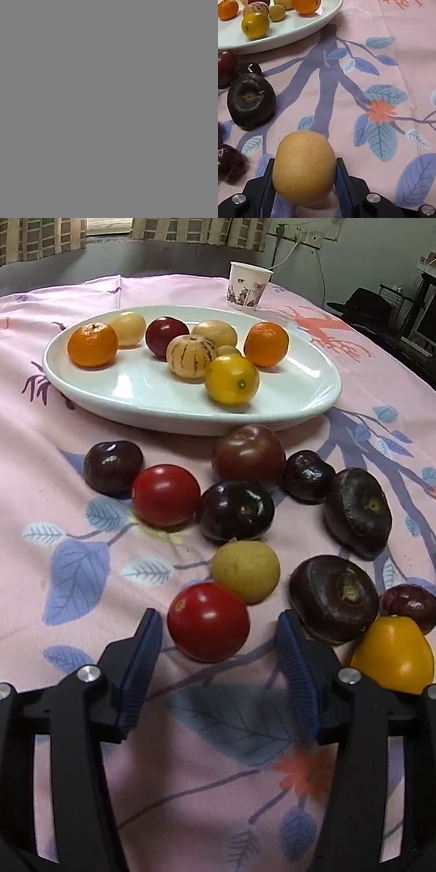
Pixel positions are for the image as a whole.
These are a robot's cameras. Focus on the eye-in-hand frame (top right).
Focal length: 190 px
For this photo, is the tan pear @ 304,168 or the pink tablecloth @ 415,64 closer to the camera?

the tan pear

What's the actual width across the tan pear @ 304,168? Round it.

about 3 centimetres

